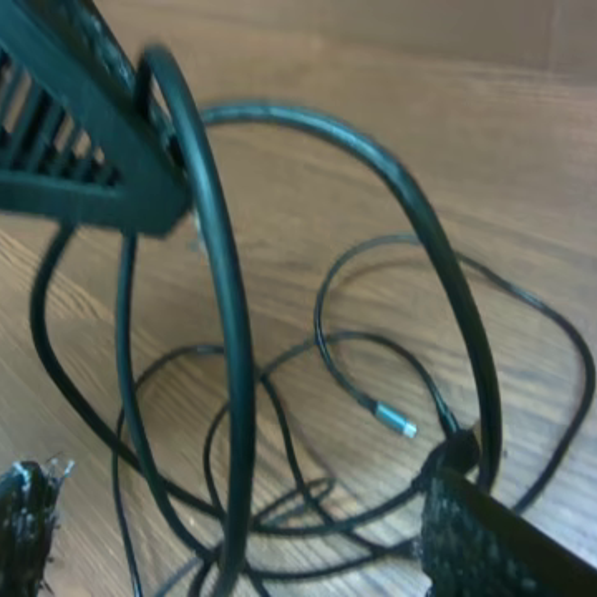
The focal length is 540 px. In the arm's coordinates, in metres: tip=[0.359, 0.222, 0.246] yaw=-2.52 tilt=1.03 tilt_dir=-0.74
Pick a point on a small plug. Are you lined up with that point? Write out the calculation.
Small plug: pixel (388, 415)
Where the gripper would land if lowered vertically: (392, 590)
Gap right in the image ≈ 0.010 m
Gap up in the image ≈ 0.098 m
Image right, in the arm's axes = (cos(yaw), sin(yaw)) = (cos(-2.52), sin(-2.52)) = (-0.813, -0.582)
Image up, in the arm's axes = (-sin(yaw), cos(yaw)) = (0.582, -0.813)
Move = gap right * image right + gap up * image up = 0.010 * (-0.813, -0.582) + 0.098 * (0.582, -0.813) = (0.049, -0.085) m
Goal = tip + move = (0.359, 0.222) + (0.049, -0.085) = (0.408, 0.137) m
Distance to move = sqrt(0.049^2 + (-0.085)^2) = 0.098 m
Lined up (within 0.02 m)? 0.098 >= 0.02, so no
